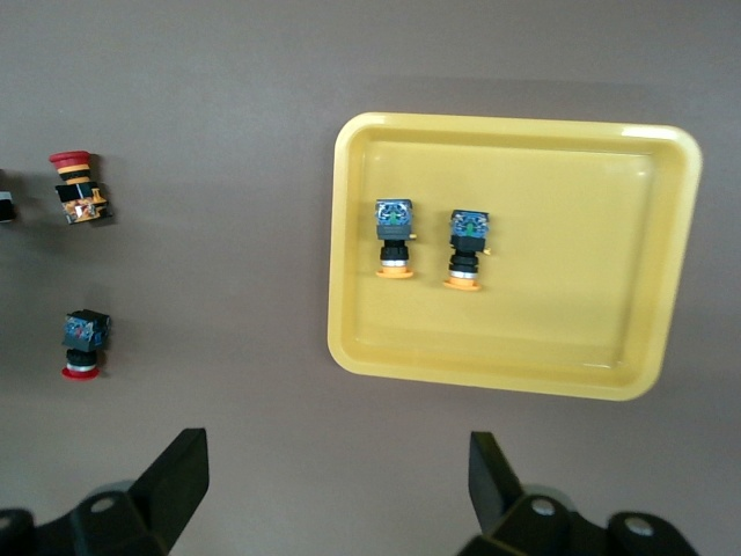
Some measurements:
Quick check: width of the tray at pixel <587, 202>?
337 millimeters
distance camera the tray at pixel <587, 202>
438 millimeters
